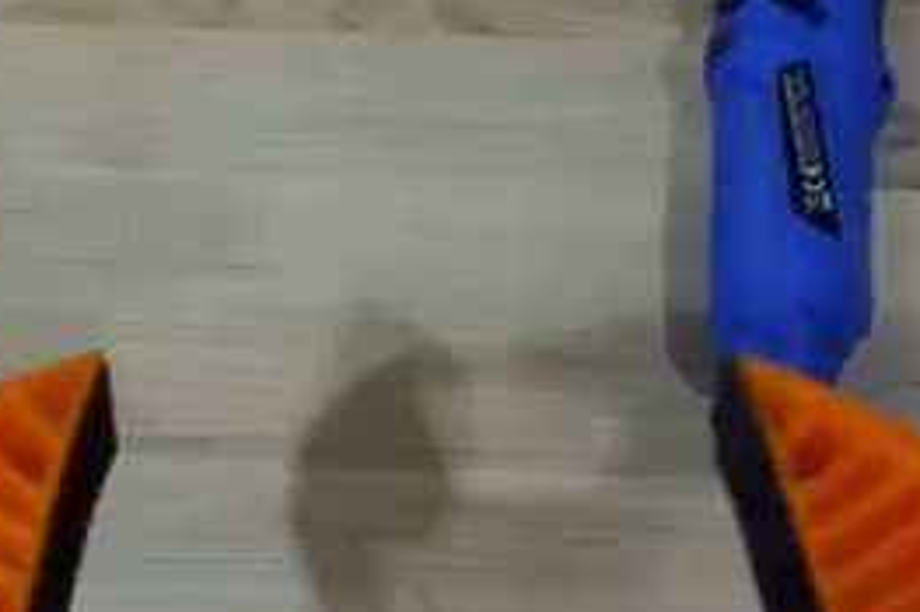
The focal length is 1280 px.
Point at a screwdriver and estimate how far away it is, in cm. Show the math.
Pixel: (795, 43)
Endpoints: (708, 48), (886, 48)
Size in the image = 886 − 708 = 178 px
Real size ≈ 5.1 cm
Depth = focal length × real size ÷ size in the image = 1280 × 5.1 ÷ 178 = 36.7 cm
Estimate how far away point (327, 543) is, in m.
0.40
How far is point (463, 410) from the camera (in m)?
0.40
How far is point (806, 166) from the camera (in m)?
0.36
